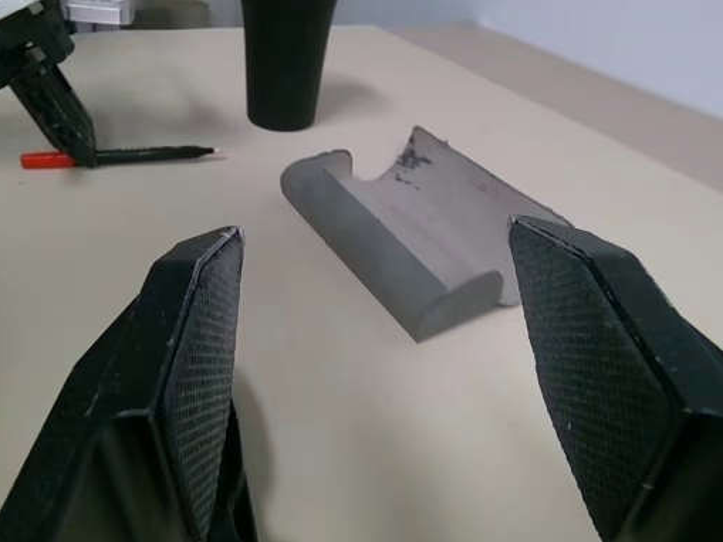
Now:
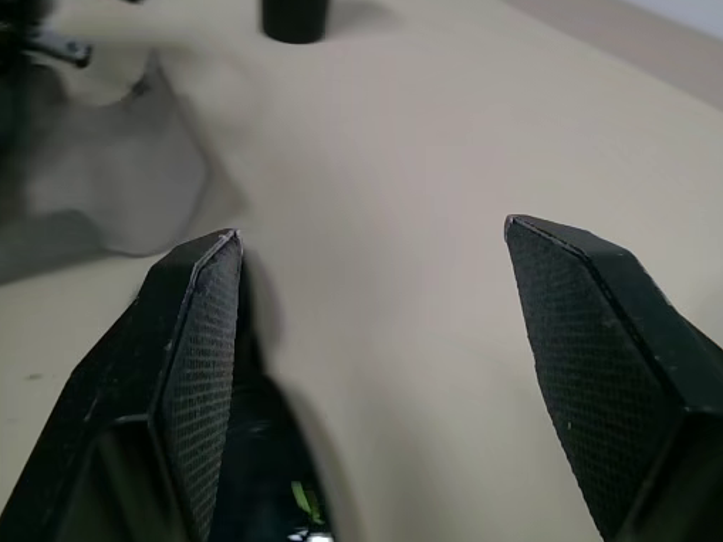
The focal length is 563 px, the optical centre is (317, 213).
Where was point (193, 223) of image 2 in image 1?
hidden
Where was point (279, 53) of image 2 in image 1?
[270, 140]
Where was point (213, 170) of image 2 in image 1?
hidden
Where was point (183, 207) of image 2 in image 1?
hidden
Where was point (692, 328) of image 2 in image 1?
on the gripper
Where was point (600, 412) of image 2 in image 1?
on the gripper
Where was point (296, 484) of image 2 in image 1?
out of view
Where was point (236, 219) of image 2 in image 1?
hidden
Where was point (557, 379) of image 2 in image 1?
on the gripper
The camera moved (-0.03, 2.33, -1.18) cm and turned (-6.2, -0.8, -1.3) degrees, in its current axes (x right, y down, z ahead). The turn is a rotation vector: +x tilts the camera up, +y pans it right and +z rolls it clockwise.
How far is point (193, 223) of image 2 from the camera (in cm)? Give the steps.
Match in image 1: hidden, so can't triangulate
Depth by eye ≈ 28.5 cm
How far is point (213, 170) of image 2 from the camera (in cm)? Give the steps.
Match in image 1: hidden, so can't triangulate
Depth by eye ≈ 32.3 cm
